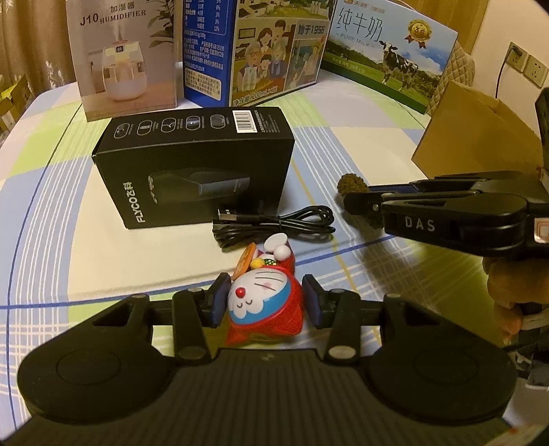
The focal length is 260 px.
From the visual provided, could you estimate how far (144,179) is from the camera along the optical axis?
15.0cm

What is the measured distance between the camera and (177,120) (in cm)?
15.0

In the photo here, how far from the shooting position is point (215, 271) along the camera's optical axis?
6.94 inches

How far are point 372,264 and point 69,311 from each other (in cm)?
24.0

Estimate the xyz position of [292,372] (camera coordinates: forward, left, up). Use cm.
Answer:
(5.4, -0.6, -3.7)

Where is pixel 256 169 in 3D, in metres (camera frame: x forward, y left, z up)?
(0.167, 0.008, 0.032)

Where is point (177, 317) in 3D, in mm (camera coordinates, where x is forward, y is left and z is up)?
(78, 31, -34)

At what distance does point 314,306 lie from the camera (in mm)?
112

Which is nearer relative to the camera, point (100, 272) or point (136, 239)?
point (100, 272)

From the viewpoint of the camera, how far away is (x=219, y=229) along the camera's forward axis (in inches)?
7.03

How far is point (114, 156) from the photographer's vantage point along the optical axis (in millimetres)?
131

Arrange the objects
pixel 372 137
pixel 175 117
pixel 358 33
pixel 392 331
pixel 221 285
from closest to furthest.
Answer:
pixel 392 331 → pixel 221 285 → pixel 175 117 → pixel 372 137 → pixel 358 33

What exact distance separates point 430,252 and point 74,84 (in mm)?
628

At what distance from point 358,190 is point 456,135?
0.160 m

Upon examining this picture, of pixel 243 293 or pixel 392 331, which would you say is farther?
pixel 243 293

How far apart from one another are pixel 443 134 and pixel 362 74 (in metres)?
0.280

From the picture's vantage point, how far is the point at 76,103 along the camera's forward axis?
297 mm

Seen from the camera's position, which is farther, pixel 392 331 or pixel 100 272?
pixel 100 272

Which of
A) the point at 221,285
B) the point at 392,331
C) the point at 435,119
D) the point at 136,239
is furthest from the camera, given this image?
the point at 435,119

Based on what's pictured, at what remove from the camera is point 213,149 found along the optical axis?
5.78 inches

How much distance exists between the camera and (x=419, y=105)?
0.415m

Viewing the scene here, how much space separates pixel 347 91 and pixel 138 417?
0.498 metres

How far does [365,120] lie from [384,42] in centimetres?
20.4
